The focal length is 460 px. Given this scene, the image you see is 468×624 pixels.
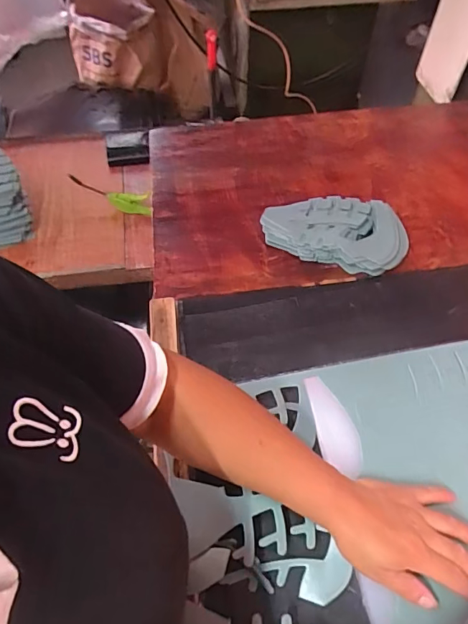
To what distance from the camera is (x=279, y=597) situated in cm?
42.5

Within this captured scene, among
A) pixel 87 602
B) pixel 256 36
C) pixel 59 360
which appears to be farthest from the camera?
pixel 256 36

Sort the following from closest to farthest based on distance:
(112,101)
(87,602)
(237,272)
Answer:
(87,602)
(237,272)
(112,101)

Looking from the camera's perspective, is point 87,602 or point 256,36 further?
point 256,36

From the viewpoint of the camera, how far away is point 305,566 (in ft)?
1.421

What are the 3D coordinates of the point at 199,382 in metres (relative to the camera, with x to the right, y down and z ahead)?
(-0.029, 0.060, 0.390)

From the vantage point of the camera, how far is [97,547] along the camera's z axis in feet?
0.759

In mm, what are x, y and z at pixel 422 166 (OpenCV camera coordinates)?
(326, -251, 792)

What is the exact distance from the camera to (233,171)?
805 millimetres

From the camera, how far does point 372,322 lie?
58.9 centimetres

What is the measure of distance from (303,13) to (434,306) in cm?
136.2

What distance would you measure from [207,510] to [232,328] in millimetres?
228

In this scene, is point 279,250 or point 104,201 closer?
point 279,250

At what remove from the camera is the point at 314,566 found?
433mm

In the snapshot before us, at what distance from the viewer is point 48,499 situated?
0.710ft

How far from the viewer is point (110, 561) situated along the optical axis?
23.5cm

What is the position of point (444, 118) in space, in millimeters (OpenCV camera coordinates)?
(403, -370, 875)

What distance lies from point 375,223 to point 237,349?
295mm

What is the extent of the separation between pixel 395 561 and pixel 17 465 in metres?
0.328

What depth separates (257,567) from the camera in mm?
436

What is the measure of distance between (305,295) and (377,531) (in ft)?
1.044

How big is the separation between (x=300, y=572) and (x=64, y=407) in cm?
30.9

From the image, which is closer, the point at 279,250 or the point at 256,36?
the point at 279,250
